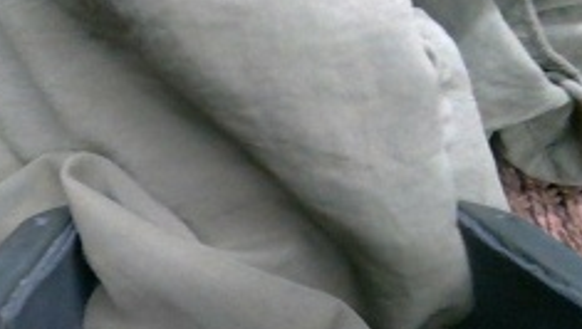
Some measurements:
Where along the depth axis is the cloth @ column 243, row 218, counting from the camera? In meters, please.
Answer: 0.083 m
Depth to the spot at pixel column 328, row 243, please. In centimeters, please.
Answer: 8.4 cm
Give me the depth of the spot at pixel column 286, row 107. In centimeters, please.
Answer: 7.6 cm
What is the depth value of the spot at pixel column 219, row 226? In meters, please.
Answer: 0.084 m
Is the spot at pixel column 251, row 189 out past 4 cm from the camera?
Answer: Yep
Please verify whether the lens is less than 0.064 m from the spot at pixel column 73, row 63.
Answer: Nope
